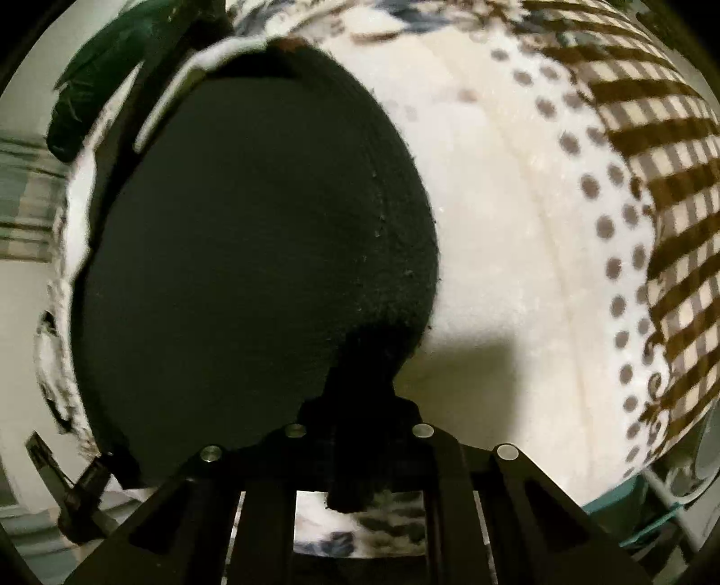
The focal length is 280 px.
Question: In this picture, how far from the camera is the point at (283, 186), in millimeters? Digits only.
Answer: 142

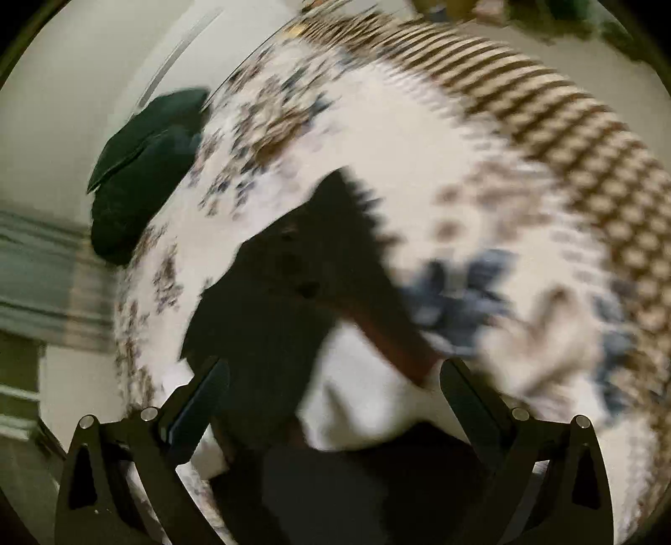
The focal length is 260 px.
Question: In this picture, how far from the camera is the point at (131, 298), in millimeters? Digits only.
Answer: 810

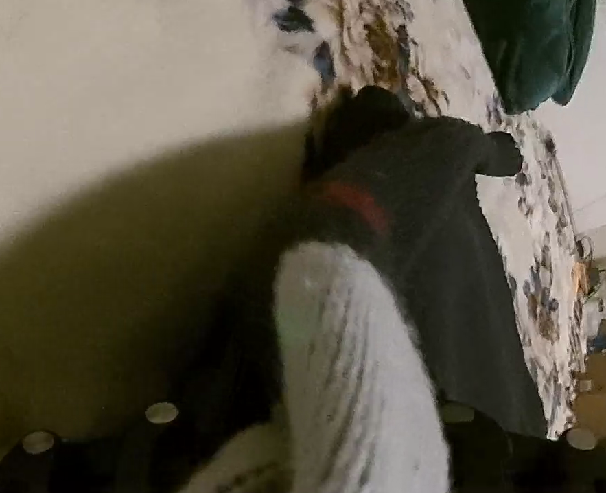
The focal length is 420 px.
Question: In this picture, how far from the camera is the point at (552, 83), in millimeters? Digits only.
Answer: 432

